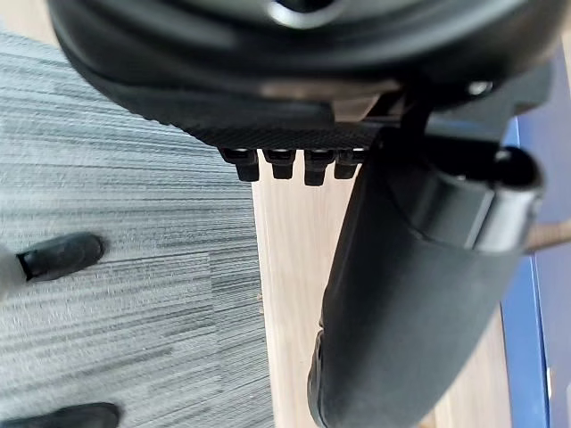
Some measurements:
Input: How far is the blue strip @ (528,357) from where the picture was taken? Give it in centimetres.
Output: 30.6 centimetres
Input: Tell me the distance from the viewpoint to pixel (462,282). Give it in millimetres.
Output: 47 millimetres
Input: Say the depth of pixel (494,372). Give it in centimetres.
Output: 28.6 centimetres
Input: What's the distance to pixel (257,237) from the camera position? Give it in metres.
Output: 0.678 metres
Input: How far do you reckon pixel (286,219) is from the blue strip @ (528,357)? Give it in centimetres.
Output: 47.6 centimetres
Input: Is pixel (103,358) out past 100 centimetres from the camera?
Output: no
